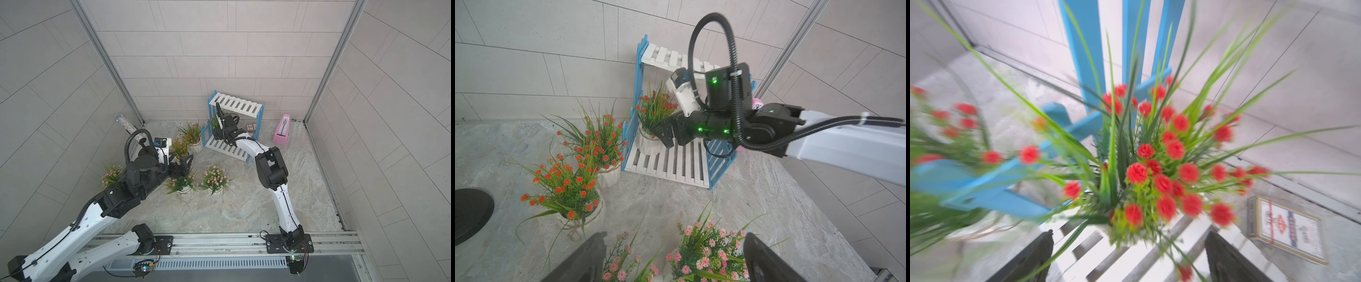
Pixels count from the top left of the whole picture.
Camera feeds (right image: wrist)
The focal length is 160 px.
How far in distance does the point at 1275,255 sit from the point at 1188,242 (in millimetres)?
129

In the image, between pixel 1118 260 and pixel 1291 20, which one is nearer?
pixel 1291 20

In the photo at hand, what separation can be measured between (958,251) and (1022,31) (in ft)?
1.132

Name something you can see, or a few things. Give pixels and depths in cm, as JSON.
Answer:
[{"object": "small card box", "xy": [1285, 229], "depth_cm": 22.1}]

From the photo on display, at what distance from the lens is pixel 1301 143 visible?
0.763ft

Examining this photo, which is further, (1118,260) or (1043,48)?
(1043,48)

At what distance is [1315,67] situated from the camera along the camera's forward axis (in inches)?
6.67

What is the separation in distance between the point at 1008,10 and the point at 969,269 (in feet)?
1.236

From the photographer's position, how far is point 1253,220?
23.0 cm

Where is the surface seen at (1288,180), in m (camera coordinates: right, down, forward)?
(0.285, 0.056, 0.283)

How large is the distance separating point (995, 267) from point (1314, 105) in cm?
45.1

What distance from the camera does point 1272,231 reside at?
0.219 metres

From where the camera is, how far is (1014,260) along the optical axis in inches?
2.75

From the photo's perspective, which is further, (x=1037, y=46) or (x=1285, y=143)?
(x=1037, y=46)

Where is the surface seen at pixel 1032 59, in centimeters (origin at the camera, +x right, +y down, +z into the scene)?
(-20.3, -17.3, 33.0)

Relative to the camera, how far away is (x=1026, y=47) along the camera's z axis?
0.316m

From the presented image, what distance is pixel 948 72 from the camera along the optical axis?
0.394 meters

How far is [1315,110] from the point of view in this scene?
0.647 ft
